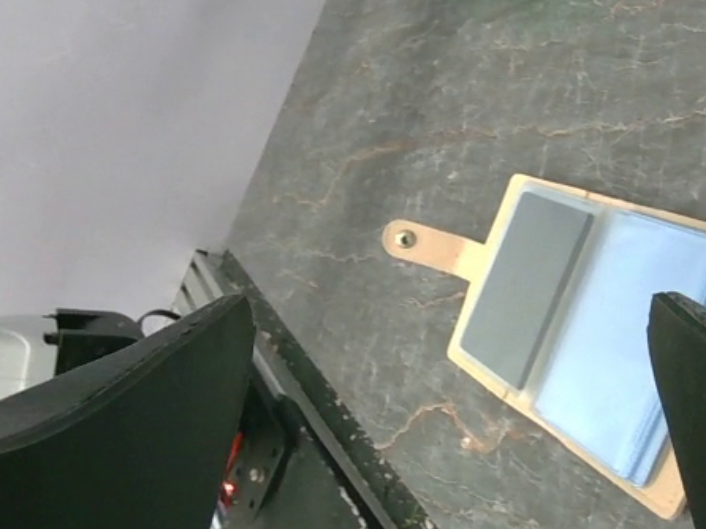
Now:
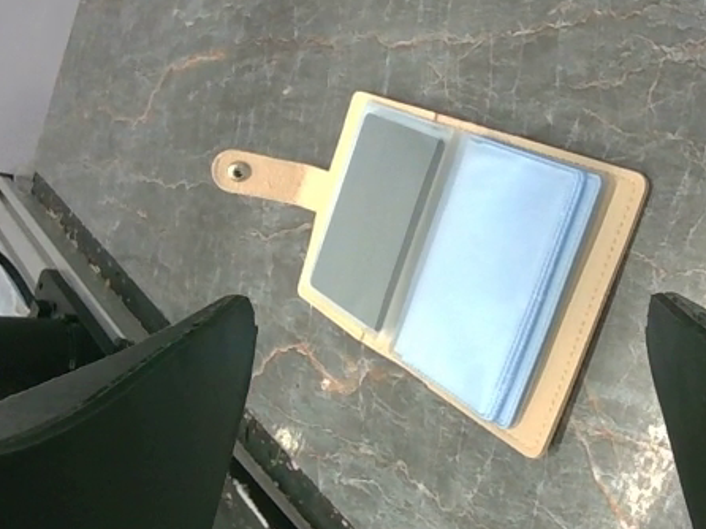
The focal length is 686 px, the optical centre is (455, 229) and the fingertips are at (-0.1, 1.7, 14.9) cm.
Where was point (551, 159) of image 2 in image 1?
[695, 229]
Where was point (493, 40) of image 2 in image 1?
[643, 127]
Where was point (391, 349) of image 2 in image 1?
[532, 408]
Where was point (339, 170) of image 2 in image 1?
[494, 243]
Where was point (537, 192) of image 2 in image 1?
[680, 259]
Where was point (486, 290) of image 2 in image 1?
[626, 352]
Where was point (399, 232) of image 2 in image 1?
[546, 298]
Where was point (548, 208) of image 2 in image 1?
[690, 274]
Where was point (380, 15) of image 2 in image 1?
[541, 108]
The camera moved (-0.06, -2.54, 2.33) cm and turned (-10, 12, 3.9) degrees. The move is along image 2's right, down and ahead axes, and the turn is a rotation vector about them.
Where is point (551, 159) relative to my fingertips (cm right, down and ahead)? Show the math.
Same point in image 1: (695, 229)
Lens distortion: small
Without the rotation = (695, 229) rotated by (10, -12, -3.9) degrees = (541, 100)
Parallax in y = 100 − 159 = -59 px
Pixels from centre = 100 − 229 = -129 px
Depth = (focal length × move down − pixels from centre × move ahead) ÷ parallax = (686 × (-2.54) − (-129) × 2.33) ÷ (-59) = (-1742.44 − (-300.57)) ÷ (-59) = -1441.87 ÷ (-59) = 24.4 cm
Right of the camera = (x − centre x) × depth ÷ focal length = (551 − 455) × 24.4 ÷ 686 = 3.4 cm
Down from the camera = (y − centre y) × depth ÷ focal length = (159 − 229) × 24.4 ÷ 686 = -2.5 cm
From the fingertips = (right, down, depth) − fingertips = (3.4, -2.5, 24.4) − (-0.1, 1.7, 14.9) = (3.5, -4.2, 9.5) cm
Would closing now pinch that exact spot? no
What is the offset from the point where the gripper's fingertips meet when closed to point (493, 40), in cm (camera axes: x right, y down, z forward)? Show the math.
Same point in image 1: (643, 127)
Lens distortion: small
Without the rotation = (643, 127) rotated by (10, -12, -3.9) degrees = (488, -3)
Parallax in y = -3 − 40 = -43 px
Pixels from centre = -3 − 229 = -232 px
Depth = (focal length × move down − pixels from centre × move ahead) ÷ parallax = (686 × (-2.54) − (-232) × 2.33) ÷ (-43) = (-1742.44 − (-540.56)) ÷ (-43) = -1201.88 ÷ (-43) = 28.0 cm
Right of the camera = (x − centre x) × depth ÷ focal length = (493 − 455) × 28.0 ÷ 686 = 1.6 cm
Down from the camera = (y − centre y) × depth ÷ focal length = (40 − 229) × 28.0 ÷ 686 = -7.7 cm
From the fingertips = (right, down, depth) − fingertips = (1.6, -7.7, 28.0) − (-0.1, 1.7, 14.9) = (1.7, -9.4, 13.1) cm
Would closing now pinch that exact spot? no
